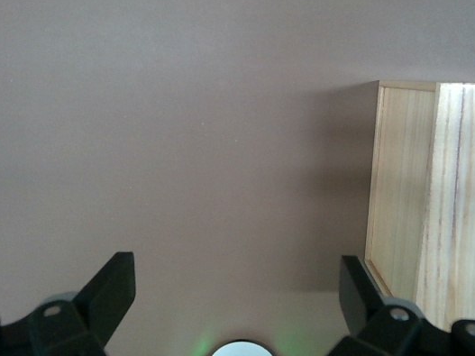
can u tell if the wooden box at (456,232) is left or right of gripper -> Right
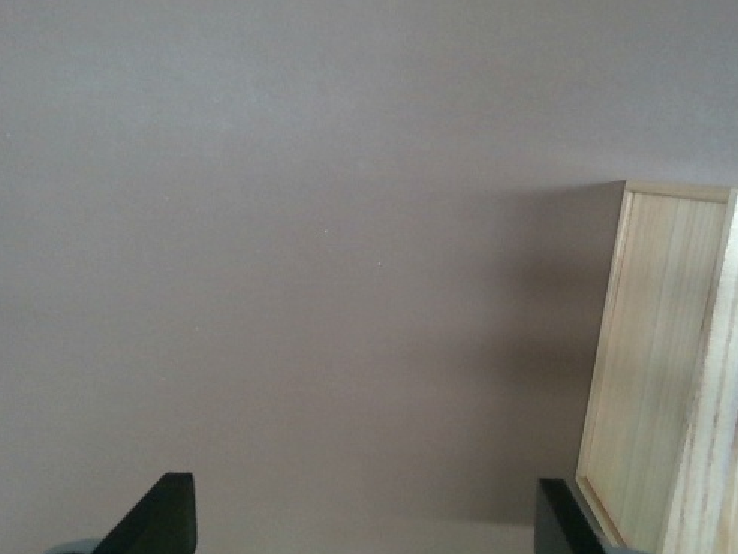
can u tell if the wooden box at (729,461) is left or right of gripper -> Right
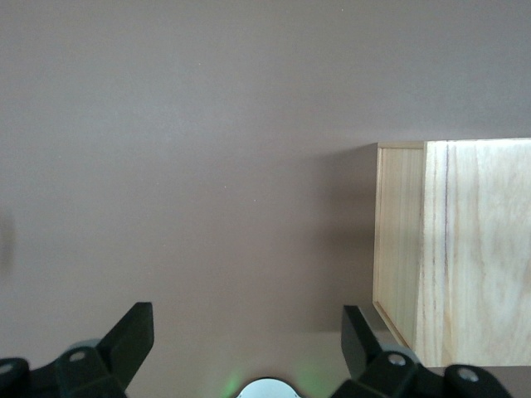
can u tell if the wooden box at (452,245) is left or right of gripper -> Right
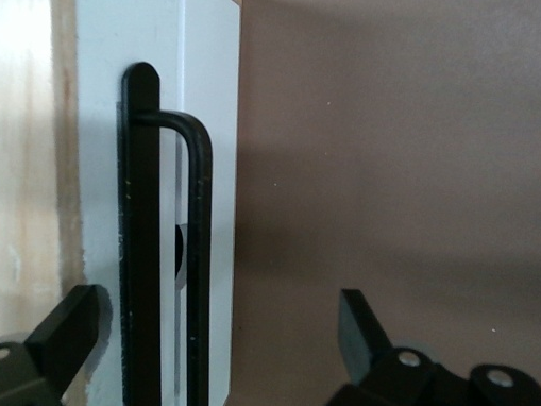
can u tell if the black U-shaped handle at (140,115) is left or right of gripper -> Left
